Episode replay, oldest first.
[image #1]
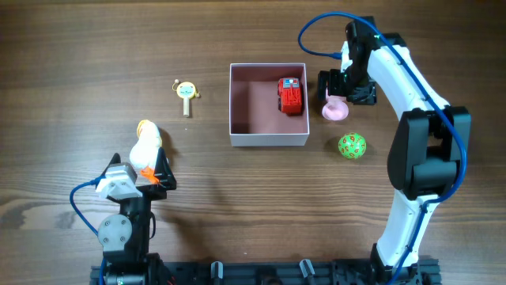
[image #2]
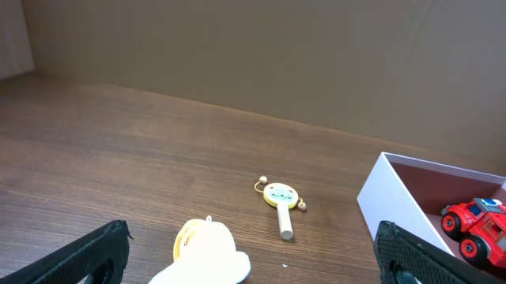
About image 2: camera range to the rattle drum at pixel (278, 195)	35.8 centimetres
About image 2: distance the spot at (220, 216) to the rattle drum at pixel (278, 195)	8.6 centimetres
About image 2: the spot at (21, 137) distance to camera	37.9 centimetres
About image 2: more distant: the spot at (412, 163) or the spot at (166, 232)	the spot at (412, 163)
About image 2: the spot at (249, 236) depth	30.2 centimetres
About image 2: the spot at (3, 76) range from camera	53.5 centimetres
